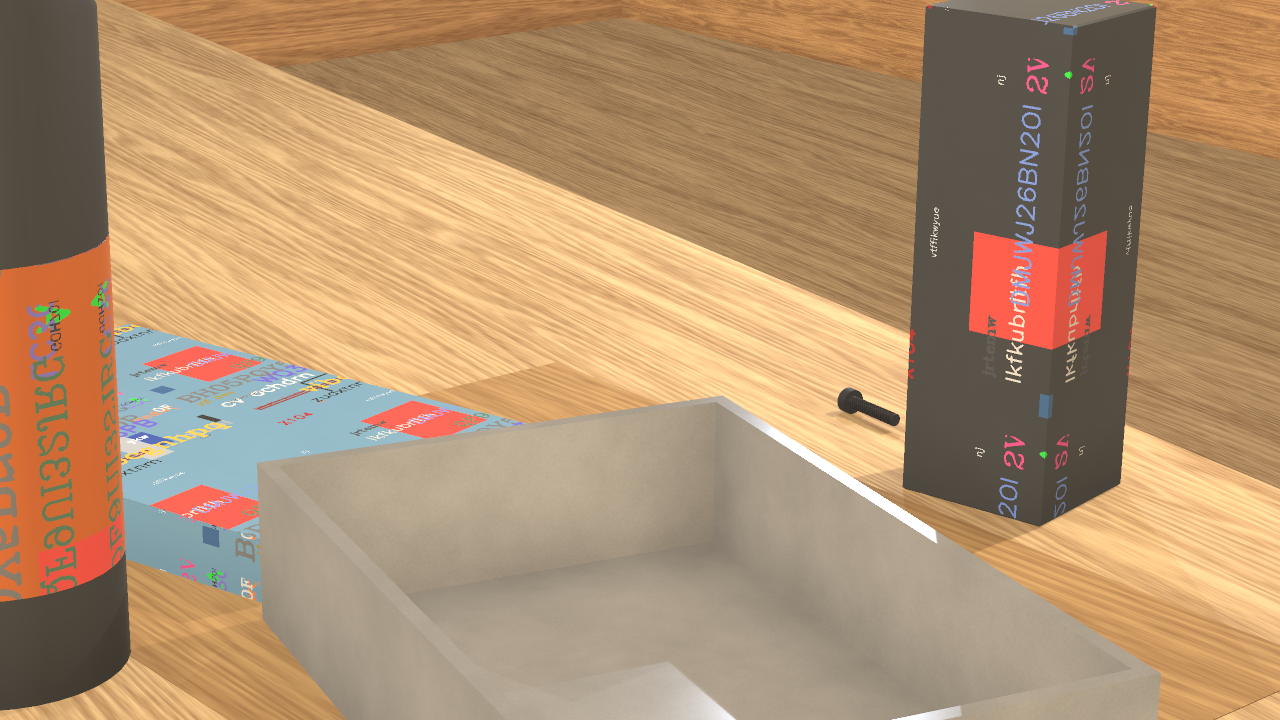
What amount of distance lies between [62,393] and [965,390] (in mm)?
384

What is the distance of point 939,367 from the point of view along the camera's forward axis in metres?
1.05

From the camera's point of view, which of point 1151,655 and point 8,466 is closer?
point 8,466

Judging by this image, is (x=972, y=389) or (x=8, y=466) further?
(x=972, y=389)

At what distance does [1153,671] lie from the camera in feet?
2.50

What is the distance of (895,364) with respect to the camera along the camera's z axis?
1.24 metres

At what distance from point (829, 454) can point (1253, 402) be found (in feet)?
6.78

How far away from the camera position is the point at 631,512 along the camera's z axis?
99.1 cm

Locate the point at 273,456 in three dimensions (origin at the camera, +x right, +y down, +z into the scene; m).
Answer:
(-0.149, 0.039, 1.034)

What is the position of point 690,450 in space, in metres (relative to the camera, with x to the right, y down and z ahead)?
(0.020, 0.035, 0.995)

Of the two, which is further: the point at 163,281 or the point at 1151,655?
the point at 163,281

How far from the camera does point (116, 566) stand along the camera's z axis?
887 millimetres

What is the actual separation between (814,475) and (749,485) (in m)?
0.05

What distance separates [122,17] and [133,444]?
44.52 inches

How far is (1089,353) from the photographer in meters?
1.04

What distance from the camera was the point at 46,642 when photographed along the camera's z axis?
86.4cm

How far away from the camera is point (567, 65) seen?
4.99 meters

